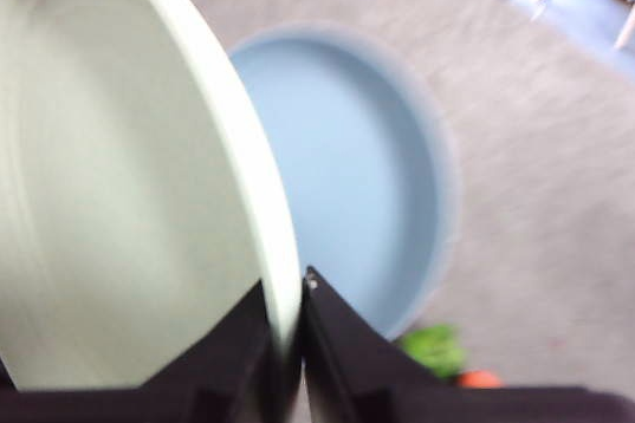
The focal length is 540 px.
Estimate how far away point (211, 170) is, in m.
0.146
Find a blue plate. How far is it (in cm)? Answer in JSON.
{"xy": [367, 213], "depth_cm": 31.8}
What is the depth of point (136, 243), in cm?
17.9
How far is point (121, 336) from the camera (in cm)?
19.4
